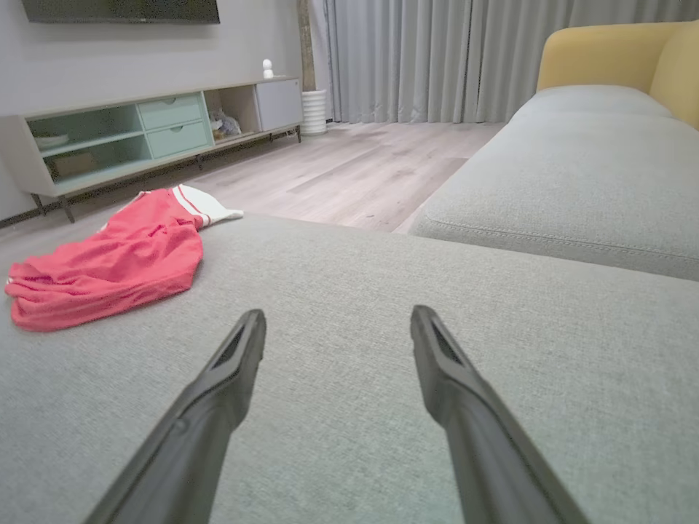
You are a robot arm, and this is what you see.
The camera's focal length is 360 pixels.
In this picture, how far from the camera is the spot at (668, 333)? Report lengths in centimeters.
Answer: 24.3 centimeters.
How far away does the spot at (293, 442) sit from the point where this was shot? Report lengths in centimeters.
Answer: 18.7 centimeters.
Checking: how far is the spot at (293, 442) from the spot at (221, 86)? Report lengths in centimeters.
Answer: 265.3 centimeters.
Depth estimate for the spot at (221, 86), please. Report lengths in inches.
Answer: 94.1 inches.
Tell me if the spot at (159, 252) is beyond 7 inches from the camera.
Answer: Yes.
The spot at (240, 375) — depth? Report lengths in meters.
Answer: 0.081 meters.
